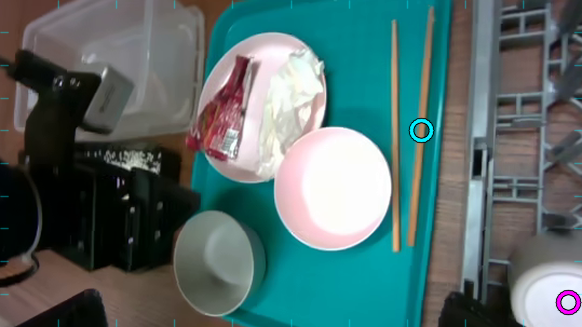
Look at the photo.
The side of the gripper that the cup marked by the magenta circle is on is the right.
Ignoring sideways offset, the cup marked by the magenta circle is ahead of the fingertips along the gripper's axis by 8 centimeters.
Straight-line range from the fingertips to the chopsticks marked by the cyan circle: 30 centimeters.
